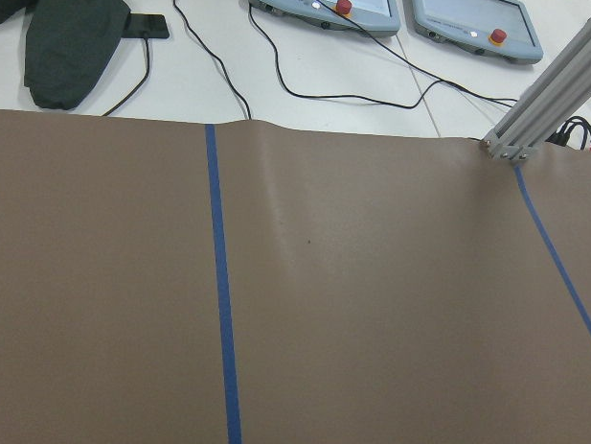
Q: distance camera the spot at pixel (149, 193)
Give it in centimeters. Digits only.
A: 42.9
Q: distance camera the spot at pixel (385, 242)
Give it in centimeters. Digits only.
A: 47.1
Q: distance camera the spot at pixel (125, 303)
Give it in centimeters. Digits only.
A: 36.8
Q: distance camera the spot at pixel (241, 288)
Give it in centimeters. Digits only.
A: 40.2
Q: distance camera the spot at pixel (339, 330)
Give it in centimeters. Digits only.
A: 40.5
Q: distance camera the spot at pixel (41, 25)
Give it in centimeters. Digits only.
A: 60.7
